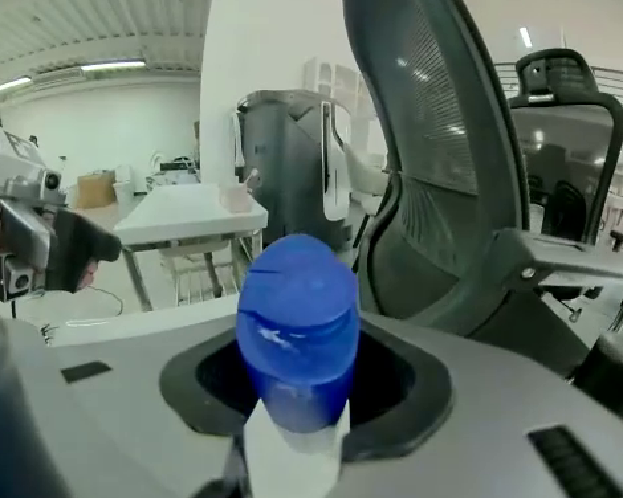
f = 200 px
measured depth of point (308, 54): 176 cm
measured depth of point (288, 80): 185 cm
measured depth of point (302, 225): 122 cm
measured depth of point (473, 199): 16 cm
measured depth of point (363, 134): 252 cm
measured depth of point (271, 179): 108 cm
